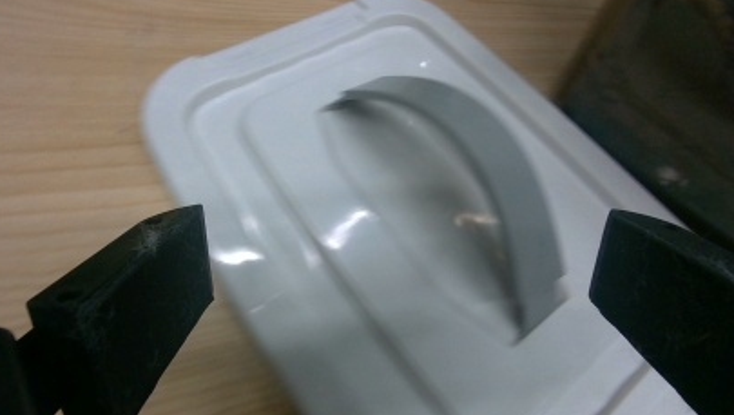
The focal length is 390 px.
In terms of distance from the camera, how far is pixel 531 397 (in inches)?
5.58

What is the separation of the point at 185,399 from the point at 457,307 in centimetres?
10.3

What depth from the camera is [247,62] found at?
0.660ft

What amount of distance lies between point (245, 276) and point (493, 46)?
18.6 centimetres

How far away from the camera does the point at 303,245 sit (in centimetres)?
16.0

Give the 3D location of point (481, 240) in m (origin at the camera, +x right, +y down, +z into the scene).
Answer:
(0.049, 0.014, 0.169)

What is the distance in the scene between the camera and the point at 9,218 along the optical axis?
0.501 ft

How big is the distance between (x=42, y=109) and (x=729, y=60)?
28.6 centimetres

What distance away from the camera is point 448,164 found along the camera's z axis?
7.29 inches

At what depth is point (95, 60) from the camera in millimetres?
192

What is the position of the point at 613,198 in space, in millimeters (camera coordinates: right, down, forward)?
(117, -4, 186)

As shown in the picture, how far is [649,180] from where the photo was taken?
19.2cm

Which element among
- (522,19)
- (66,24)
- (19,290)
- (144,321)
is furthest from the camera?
(522,19)

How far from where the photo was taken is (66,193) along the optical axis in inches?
6.29

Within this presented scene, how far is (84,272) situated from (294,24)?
7.59 inches

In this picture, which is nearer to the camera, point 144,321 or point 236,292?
point 144,321

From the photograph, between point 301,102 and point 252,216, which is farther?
point 301,102

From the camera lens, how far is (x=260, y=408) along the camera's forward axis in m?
0.132

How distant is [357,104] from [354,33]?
0.051 m

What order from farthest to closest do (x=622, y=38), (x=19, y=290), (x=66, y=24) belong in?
(x=66, y=24), (x=622, y=38), (x=19, y=290)

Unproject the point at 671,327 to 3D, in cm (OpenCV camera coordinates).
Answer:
(5.3, 2.1, 6.8)

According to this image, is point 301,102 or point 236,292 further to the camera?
point 301,102
